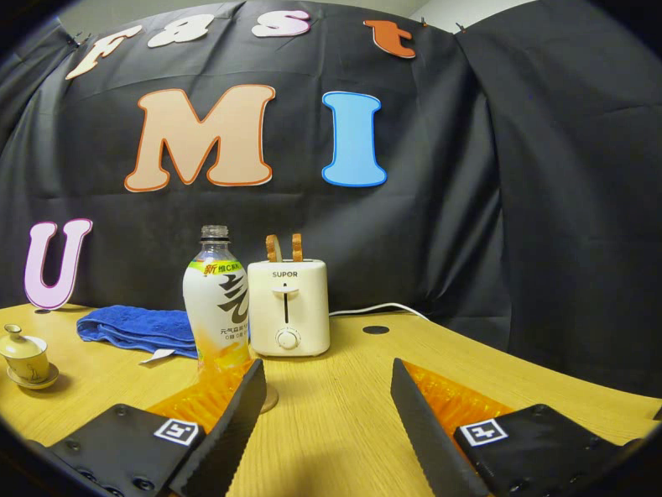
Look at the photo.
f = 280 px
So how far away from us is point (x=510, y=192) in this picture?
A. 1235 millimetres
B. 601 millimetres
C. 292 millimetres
B
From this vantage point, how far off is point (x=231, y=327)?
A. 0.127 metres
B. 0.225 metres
B
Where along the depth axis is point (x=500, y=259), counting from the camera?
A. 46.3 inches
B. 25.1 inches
B
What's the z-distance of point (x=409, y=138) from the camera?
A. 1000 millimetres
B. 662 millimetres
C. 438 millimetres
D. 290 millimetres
B
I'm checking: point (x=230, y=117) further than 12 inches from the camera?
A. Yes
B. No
A
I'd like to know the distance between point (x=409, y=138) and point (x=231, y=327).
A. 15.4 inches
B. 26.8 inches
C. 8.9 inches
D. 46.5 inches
B
